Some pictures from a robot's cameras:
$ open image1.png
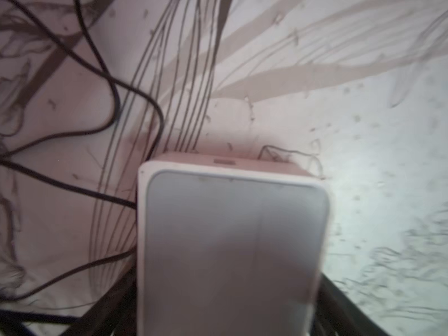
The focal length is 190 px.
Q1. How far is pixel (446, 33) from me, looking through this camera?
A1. 7 cm

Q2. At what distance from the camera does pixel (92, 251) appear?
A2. 9 cm

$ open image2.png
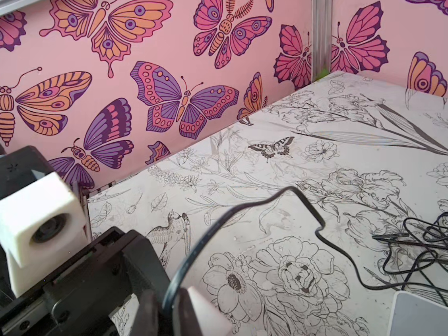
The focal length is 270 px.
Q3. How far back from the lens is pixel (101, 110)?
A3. 57 cm

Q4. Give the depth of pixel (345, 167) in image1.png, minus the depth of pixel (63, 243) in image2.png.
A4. -4 cm

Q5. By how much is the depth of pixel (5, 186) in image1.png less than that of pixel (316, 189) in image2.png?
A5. 39 cm

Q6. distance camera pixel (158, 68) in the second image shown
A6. 59 cm

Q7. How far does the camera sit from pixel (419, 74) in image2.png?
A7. 65 cm

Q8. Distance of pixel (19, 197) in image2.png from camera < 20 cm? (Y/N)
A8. Y

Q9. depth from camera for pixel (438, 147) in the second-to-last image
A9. 8 cm

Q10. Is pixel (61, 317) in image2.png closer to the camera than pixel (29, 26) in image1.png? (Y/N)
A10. N

